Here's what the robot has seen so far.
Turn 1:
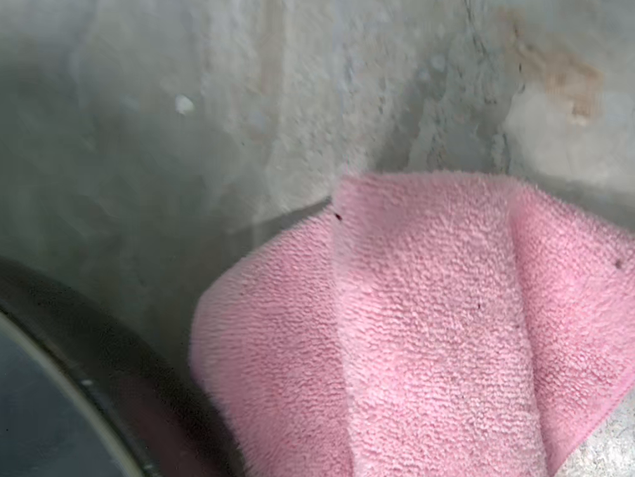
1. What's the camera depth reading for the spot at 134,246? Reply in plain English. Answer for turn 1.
Close to 23.4 centimetres.
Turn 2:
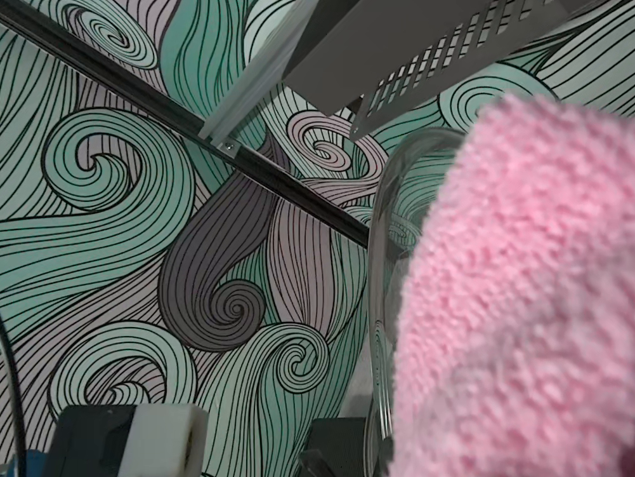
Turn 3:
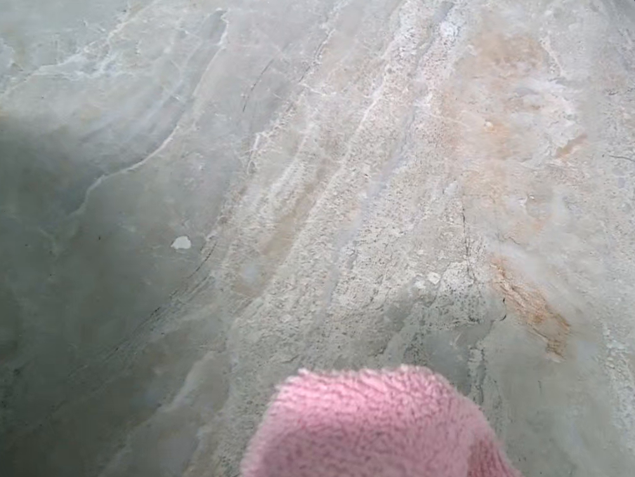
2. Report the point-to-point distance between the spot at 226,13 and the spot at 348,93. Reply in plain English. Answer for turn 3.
roughly 11.7 centimetres
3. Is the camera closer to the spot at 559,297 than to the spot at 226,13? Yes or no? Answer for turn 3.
yes
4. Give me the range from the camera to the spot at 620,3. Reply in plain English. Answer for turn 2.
That's 29.8 centimetres.
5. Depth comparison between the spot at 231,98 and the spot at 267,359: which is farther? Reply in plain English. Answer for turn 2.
The spot at 267,359 is farther.
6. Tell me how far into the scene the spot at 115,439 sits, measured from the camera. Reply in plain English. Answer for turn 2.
18.2 centimetres from the camera.
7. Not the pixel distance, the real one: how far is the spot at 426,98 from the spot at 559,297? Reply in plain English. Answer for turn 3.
~14.1 centimetres
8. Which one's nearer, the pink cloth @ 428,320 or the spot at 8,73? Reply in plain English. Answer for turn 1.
Should be the pink cloth @ 428,320.
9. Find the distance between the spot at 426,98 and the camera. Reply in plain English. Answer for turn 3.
26.2 centimetres, roughly.
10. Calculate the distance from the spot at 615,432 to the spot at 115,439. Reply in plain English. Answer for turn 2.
Around 18.3 centimetres.
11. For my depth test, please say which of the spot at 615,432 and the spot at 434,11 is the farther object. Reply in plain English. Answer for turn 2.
Probably the spot at 434,11.
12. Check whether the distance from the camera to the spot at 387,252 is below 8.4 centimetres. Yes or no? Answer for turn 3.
no
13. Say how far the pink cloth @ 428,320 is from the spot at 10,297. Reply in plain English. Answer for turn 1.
Looks like 13.0 centimetres.
